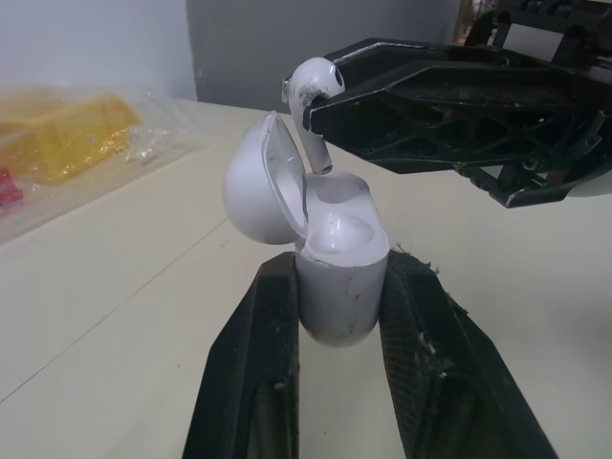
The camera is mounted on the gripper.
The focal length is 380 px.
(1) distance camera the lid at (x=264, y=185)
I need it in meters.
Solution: 0.074 m.
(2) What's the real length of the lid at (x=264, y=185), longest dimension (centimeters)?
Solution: Around 2.9 cm, longest side.
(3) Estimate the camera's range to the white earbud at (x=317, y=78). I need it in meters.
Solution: About 0.086 m from the camera.
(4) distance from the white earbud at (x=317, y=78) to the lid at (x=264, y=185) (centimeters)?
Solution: It's about 3.0 cm.
